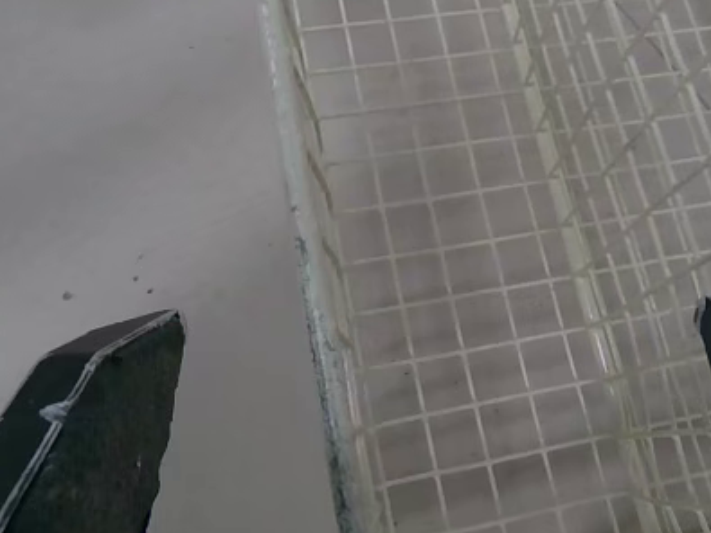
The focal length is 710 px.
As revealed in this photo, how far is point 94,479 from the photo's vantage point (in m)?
0.071

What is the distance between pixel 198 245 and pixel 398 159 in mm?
62

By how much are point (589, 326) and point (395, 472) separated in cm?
6.7

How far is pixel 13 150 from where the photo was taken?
0.202 m

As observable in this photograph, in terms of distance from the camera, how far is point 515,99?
210 millimetres

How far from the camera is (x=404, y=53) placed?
0.692ft

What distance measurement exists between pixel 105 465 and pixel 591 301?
15.4 centimetres

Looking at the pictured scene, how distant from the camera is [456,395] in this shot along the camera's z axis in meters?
0.190

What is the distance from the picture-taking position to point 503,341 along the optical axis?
19.3 centimetres

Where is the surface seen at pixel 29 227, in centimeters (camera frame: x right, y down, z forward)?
(-9.0, -1.1, 19.7)

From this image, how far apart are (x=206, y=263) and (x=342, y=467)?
12.6cm

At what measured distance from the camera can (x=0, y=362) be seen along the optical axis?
7.38 inches

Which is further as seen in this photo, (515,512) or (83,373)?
(515,512)

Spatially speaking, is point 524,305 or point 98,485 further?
point 524,305

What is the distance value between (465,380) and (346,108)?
86mm

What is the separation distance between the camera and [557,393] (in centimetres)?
19.0

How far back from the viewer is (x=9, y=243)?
0.642 ft

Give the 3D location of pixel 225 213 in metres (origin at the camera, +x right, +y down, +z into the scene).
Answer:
(-0.037, -0.015, 0.201)

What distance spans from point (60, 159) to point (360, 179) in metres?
0.086

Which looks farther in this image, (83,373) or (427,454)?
(427,454)

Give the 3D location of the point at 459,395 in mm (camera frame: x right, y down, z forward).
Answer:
(28, 35, 190)
